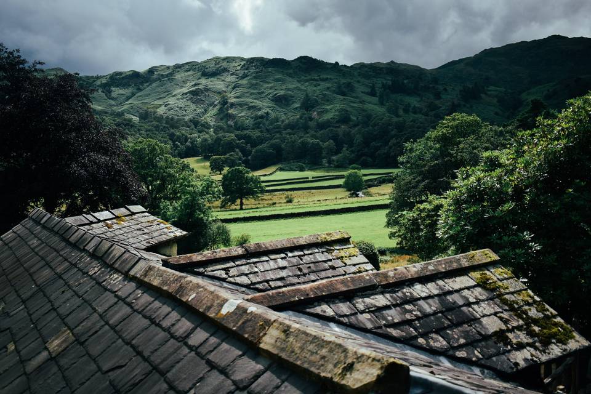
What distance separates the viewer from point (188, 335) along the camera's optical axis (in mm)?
3059

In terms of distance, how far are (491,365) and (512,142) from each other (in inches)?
556

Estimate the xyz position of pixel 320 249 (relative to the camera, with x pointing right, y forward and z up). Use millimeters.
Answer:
(515, 7574, -1075)

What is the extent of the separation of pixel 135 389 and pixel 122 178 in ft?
80.8

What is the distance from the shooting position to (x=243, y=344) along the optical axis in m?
2.70

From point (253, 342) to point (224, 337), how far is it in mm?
379

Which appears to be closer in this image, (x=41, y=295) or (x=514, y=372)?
(x=514, y=372)

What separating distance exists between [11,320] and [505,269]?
277 inches

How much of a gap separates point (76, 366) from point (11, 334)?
1905 mm

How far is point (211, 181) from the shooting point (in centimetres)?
4028

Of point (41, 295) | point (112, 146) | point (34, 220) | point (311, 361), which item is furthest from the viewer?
point (112, 146)

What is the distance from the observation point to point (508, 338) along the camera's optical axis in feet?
14.4

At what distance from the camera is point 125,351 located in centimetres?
327

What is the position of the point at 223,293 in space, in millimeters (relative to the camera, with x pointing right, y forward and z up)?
(-660, 3373, -892)

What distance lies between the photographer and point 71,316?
4.29 metres

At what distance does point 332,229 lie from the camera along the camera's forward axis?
37438mm

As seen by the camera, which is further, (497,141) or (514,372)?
(497,141)

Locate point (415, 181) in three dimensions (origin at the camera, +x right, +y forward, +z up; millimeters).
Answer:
(11108, 33844, 1392)

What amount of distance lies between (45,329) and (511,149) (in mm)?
14307

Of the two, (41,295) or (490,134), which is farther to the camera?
(490,134)

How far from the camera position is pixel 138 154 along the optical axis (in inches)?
1543

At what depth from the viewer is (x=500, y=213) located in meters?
10.4

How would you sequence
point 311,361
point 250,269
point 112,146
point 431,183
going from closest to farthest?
point 311,361 → point 250,269 → point 112,146 → point 431,183
